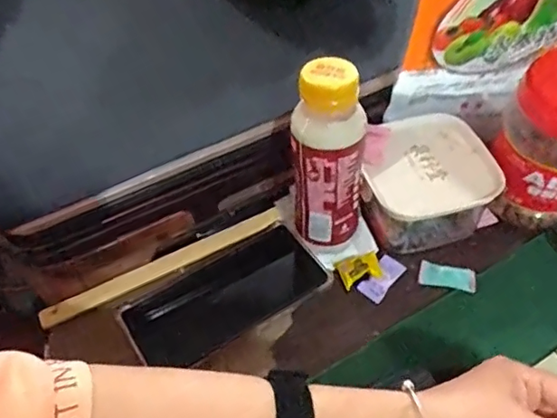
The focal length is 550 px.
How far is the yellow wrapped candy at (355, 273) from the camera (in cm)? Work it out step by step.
Opposite edges: (340, 277), (378, 261)
Real span ≈ 3.6 cm
Apparent span = √((378 − 340)² + (277 − 261)²) = 41 px
Distance from the camera = focal length × real span / apparent span = 550 × 3.6 / 41 = 48.3 cm
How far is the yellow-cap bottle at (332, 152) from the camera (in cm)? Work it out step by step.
Opposite edges: (328, 57), (328, 248)
Real span ≈ 15.0 cm
Apparent span = 248 − 57 = 191 px
Distance from the camera = focal length × real span / apparent span = 550 × 15.0 / 191 = 43.2 cm
